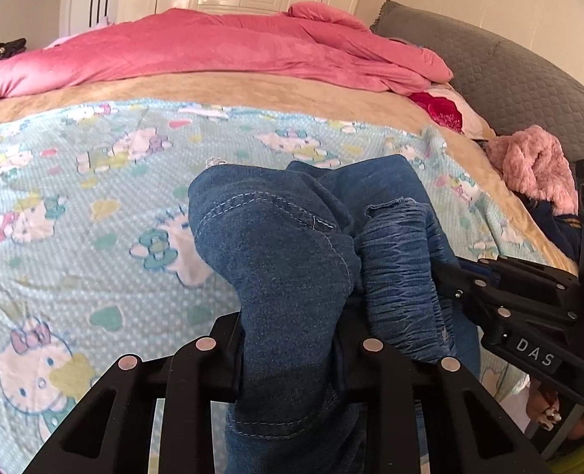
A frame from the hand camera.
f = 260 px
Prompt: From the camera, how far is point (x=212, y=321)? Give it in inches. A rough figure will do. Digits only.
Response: 7

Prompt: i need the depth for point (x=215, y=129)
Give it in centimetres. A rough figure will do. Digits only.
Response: 34

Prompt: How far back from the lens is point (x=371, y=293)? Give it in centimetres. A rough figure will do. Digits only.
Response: 11

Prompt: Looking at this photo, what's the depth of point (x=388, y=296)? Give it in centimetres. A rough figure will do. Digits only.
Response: 11

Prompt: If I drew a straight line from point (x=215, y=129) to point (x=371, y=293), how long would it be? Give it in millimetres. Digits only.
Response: 322

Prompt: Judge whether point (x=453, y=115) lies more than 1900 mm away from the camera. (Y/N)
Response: N

